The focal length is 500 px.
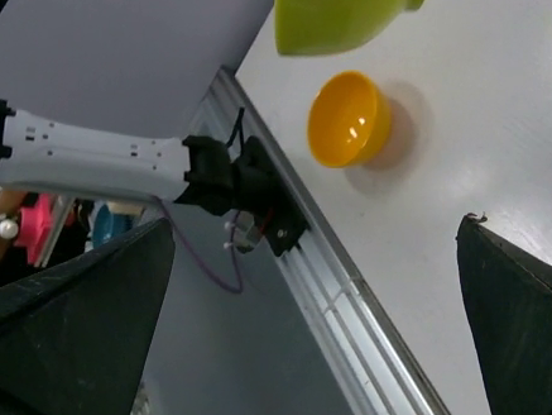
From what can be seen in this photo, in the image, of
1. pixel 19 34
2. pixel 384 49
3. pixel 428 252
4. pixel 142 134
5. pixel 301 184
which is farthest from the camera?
pixel 142 134

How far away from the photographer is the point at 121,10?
0.767 meters

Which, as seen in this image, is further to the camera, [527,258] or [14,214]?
[14,214]

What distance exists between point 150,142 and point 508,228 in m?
0.408

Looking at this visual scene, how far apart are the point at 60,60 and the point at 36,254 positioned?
2.351 ft

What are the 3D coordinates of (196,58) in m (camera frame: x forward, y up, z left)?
(0.867, 0.260, 0.138)

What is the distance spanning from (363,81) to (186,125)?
49.8 centimetres

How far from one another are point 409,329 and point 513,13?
0.333 metres

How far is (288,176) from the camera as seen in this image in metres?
0.691

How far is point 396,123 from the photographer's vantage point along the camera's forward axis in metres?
0.555

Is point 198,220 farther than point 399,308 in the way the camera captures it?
Yes

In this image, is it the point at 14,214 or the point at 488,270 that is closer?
the point at 488,270

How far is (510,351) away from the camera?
102mm

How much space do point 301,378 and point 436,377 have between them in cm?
19.9

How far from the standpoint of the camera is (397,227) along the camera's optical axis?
53.6 cm

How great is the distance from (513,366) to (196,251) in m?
0.798

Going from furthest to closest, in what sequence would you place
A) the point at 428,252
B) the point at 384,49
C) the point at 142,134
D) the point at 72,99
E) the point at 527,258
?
the point at 142,134 > the point at 72,99 > the point at 384,49 > the point at 428,252 > the point at 527,258

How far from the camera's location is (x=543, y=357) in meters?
0.086

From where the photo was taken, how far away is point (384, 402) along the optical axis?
0.519 m

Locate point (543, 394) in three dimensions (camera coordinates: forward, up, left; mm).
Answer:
(86, -34, -48)

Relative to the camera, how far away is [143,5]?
2.535 feet

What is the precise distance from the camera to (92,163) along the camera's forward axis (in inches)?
21.78

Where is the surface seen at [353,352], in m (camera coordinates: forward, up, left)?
(0.563, -0.162, -0.087)
